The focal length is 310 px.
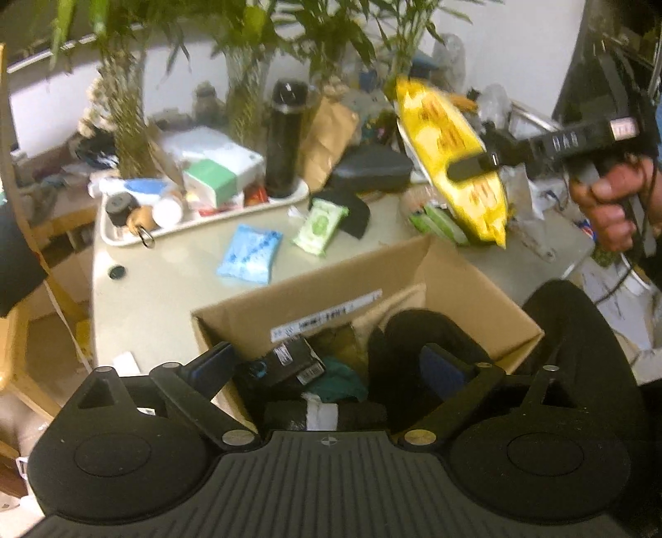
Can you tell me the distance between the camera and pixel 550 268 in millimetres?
623

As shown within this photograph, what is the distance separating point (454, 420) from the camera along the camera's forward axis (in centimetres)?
6.5

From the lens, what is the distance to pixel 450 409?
2.74 inches

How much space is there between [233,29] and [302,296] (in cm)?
57.5

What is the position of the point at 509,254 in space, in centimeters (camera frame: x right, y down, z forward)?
(41.7, -4.9, 62.1)

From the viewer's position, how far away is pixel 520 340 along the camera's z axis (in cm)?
25.8

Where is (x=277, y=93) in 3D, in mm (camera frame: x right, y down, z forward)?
(-90, -318, 464)

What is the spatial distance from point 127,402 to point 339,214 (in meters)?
0.505

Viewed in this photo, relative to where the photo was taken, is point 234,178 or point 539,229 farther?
point 539,229

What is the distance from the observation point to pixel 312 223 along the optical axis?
1.740 ft

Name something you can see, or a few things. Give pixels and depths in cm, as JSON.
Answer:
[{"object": "cardboard box", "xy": [475, 285], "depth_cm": 29.3}, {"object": "black taped roll", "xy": [320, 414], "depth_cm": 19.9}]

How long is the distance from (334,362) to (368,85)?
1.195 m

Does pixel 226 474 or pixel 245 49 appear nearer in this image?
pixel 226 474

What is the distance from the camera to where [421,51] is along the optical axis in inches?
44.13

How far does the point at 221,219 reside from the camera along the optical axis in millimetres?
544

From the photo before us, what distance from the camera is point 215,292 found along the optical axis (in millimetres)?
432

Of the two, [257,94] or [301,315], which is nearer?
[301,315]

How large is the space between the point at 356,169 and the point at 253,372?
47.8 centimetres
